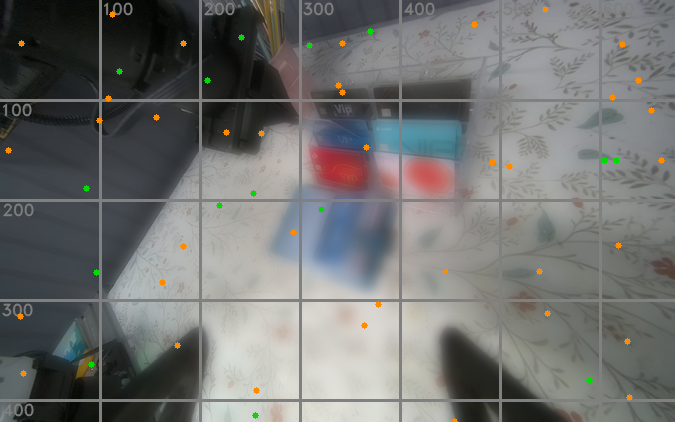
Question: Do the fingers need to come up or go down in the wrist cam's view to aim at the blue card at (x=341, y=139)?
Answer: up

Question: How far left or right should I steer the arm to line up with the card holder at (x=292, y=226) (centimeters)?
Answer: 4cm left

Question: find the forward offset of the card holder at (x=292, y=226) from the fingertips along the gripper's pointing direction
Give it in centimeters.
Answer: 23cm

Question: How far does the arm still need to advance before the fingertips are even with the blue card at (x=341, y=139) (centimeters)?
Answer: 25cm

